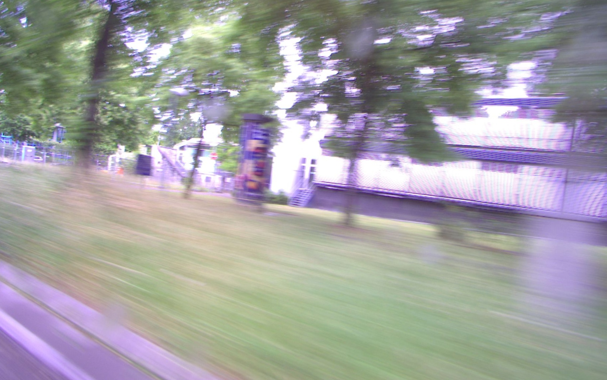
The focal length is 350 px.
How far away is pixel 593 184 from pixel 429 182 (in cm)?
2307

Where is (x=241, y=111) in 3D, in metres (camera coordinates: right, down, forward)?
(-2.77, -3.41, 16.03)

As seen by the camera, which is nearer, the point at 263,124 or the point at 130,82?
the point at 130,82

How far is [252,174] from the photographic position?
1541 cm

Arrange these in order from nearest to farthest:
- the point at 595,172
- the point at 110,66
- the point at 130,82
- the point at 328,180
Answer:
the point at 595,172 < the point at 110,66 < the point at 130,82 < the point at 328,180

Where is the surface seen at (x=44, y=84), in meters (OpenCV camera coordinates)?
(-8.87, -3.48, 12.41)

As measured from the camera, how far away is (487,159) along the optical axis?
23.5 metres

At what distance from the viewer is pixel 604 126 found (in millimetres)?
3292

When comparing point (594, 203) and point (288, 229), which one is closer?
point (594, 203)

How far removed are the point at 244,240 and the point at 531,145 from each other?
78.2 feet

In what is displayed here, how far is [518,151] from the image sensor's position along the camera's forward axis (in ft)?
88.5

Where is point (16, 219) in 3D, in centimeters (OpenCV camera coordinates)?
(-335, 34, 421)

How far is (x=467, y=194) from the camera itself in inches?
952

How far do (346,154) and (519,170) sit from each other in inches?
558

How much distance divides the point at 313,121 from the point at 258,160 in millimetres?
4324

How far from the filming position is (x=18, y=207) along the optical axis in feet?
13.4

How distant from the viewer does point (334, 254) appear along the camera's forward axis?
5.49m

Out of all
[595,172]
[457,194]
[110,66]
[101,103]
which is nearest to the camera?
[595,172]

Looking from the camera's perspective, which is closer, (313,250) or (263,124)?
(313,250)

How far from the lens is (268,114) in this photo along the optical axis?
610 inches

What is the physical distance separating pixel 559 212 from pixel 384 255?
308cm

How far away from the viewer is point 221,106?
798 inches

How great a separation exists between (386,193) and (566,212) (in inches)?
935
